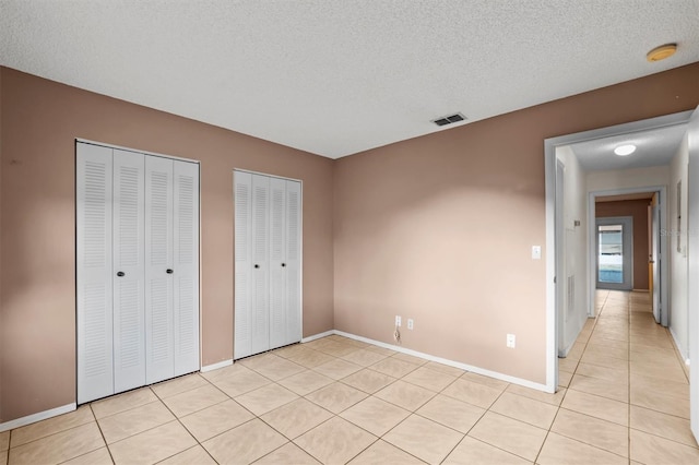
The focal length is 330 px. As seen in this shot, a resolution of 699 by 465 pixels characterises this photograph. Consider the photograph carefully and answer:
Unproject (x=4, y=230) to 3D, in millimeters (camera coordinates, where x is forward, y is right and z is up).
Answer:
(2316, -2442, 12)

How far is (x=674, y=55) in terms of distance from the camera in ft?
6.99

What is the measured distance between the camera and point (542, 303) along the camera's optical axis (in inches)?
114

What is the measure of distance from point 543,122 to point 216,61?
8.95 ft

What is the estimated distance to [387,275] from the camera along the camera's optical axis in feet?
13.5

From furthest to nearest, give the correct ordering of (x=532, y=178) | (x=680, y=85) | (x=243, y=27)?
1. (x=532, y=178)
2. (x=680, y=85)
3. (x=243, y=27)

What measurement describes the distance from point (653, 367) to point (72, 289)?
5.46 meters

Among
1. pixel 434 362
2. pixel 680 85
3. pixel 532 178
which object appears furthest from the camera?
pixel 434 362

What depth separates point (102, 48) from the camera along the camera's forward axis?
82.7 inches

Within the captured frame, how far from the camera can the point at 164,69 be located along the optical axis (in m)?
2.35

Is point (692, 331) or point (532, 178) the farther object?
point (532, 178)

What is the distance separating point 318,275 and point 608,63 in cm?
365

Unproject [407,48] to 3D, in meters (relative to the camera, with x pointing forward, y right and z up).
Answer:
(2.09, 0.37, 1.18)

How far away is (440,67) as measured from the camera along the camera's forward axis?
7.61 feet

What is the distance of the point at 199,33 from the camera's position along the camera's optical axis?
195 centimetres

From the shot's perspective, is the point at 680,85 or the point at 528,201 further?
the point at 528,201

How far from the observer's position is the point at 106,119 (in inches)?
109

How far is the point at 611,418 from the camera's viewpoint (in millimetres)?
2420

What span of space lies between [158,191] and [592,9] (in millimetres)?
3451

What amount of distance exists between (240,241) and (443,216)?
2278 mm

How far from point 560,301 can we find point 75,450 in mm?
4379

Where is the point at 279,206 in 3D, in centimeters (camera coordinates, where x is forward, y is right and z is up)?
(407, -88, 32)
